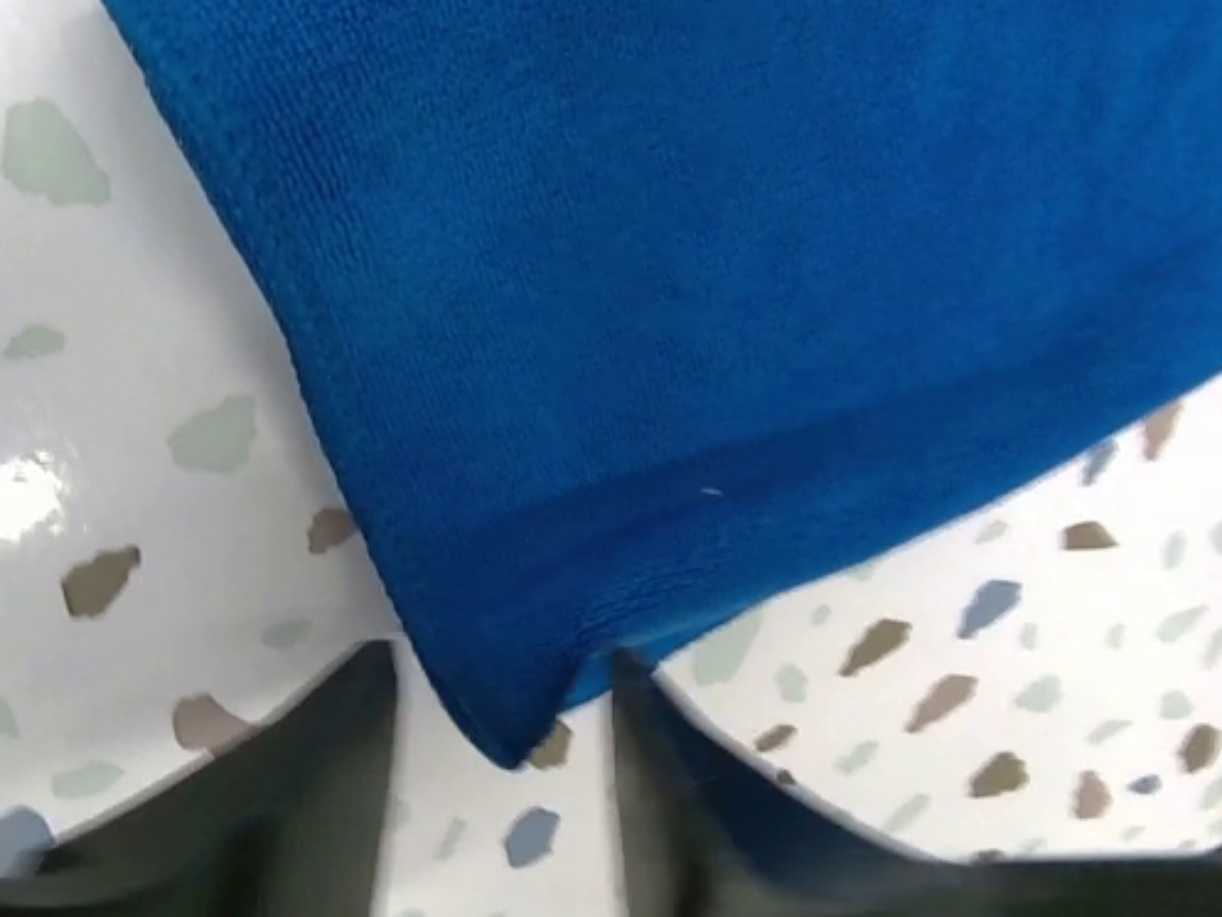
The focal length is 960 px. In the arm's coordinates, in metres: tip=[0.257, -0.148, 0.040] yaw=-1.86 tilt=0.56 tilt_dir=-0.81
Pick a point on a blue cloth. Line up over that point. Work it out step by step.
Blue cloth: pixel (697, 247)
Going straight down, the gripper lands at: (488, 639)
Error right in the picture ≈ 0.040 m
Error up in the picture ≈ 0.059 m
Picture right, in the arm's axes = (cos(yaw), sin(yaw)) = (cos(-1.86), sin(-1.86)) = (-0.285, -0.958)
Picture up, in the arm's axes = (-sin(yaw), cos(yaw)) = (0.958, -0.285)
Move = error right * picture right + error up * picture up = 0.040 * (-0.285, -0.958) + 0.059 * (0.958, -0.285) = (0.045, -0.055) m
Goal = tip + move = (0.257, -0.148) + (0.045, -0.055) = (0.302, -0.203) m
Distance to move = sqrt(0.045^2 + (-0.055)^2) = 0.071 m
Lined up before moving (within 0.02 m)? 0.071 >= 0.02, so no
